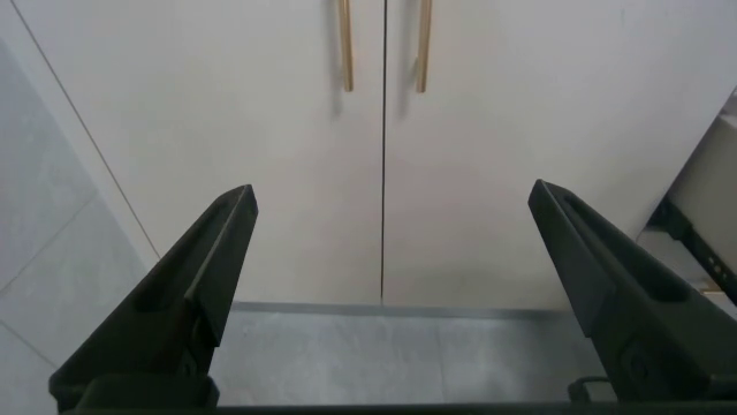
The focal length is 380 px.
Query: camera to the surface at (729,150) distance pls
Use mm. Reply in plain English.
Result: Along the camera's viewing axis, the surface at (729,150) is 445 mm out.
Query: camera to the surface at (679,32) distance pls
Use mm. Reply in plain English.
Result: Along the camera's viewing axis, the surface at (679,32) is 382 mm out.
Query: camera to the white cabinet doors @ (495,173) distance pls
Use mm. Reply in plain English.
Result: Along the camera's viewing axis, the white cabinet doors @ (495,173) is 512 mm out.
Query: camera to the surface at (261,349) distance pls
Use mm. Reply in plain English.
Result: Along the camera's viewing axis, the surface at (261,349) is 820 mm out.
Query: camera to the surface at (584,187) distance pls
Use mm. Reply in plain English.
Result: Along the camera's viewing axis, the surface at (584,187) is 522 mm out.
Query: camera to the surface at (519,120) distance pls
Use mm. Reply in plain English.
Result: Along the camera's viewing axis, the surface at (519,120) is 455 mm out.
